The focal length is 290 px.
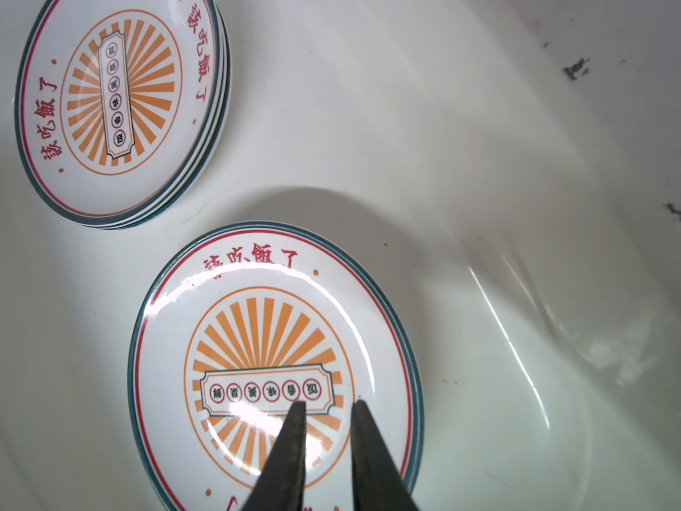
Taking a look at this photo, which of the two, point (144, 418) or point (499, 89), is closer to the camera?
point (499, 89)

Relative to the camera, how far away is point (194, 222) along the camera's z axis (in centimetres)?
19.8

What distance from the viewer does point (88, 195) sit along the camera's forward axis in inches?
7.70

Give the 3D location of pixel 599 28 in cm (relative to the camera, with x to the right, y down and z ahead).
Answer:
(13.1, -10.8, 14.9)

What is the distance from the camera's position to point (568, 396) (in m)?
0.144

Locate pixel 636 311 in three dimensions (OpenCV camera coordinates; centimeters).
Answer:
(13.7, 2.4, 13.9)

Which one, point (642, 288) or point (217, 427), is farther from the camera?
point (217, 427)

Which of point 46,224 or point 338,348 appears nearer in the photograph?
point 338,348

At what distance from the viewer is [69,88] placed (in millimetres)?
209

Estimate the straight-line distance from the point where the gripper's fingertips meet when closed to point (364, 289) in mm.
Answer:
69

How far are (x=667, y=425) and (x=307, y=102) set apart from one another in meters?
0.234

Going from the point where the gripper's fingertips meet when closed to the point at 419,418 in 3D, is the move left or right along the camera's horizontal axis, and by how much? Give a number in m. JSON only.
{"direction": "right", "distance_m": 0.043}

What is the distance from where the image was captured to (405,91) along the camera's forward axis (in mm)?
165

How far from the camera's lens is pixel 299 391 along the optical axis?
16.8cm

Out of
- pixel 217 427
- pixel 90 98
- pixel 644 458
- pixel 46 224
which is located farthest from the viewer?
pixel 46 224

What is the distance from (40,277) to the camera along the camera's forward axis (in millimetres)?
223

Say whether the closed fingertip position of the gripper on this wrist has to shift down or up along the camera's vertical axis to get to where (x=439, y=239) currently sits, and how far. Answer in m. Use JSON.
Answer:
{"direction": "up", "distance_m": 0.057}

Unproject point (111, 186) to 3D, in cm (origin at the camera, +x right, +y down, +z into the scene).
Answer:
(-16.1, -4.5, 19.4)

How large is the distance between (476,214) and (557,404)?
9.4 centimetres

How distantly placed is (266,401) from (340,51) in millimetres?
201

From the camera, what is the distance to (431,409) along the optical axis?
159mm

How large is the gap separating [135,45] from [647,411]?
13.94 inches

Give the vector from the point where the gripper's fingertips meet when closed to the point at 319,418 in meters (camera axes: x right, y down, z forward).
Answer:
(-0.007, 0.038, 0.070)

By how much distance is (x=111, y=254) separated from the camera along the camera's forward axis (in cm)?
21.5

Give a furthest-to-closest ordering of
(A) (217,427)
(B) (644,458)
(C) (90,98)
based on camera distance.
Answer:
(C) (90,98) → (A) (217,427) → (B) (644,458)

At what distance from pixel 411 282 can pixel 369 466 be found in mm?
106

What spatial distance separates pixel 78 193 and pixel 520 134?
285 mm
